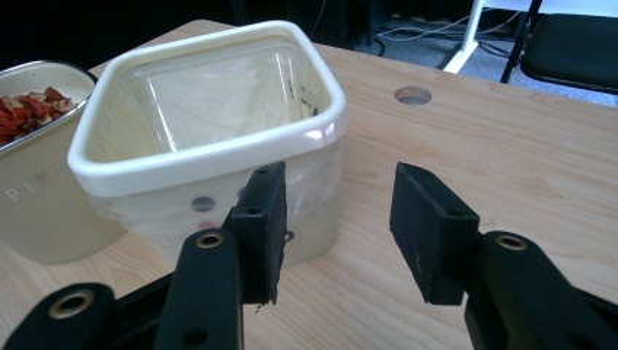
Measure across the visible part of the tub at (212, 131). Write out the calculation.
Real span ≈ 15.5 cm
Opposite edges: (75, 135), (342, 145)
Span in the image = √((342 - 75)² + (145 - 135)²) = 267 px
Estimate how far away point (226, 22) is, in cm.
161.0
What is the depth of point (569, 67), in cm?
76.3
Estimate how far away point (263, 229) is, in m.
0.070
